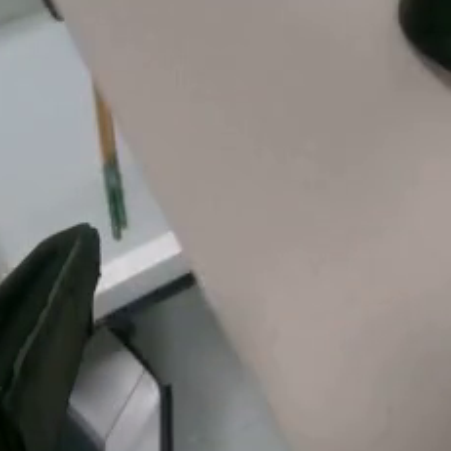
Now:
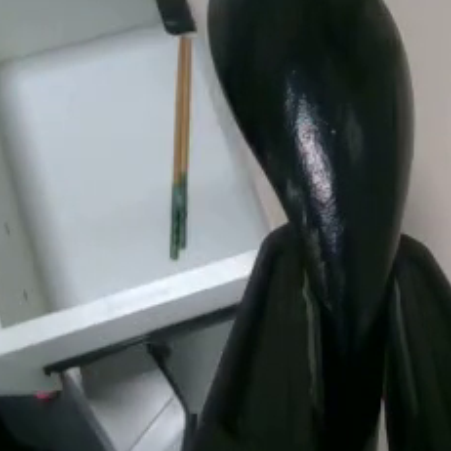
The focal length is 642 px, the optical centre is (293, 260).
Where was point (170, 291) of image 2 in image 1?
[120, 272]
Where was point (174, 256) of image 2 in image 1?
[118, 237]
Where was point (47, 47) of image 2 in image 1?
out of view
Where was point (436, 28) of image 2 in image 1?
out of view
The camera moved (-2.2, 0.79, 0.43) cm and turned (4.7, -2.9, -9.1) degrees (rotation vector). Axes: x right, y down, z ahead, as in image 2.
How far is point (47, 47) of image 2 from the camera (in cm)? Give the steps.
Same point in image 1: out of view, so can't triangulate
Estimated depth ≈ 63.8 cm
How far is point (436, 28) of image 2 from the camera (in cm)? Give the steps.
Same point in image 1: out of view, so can't triangulate
Estimated depth ≈ 24.2 cm
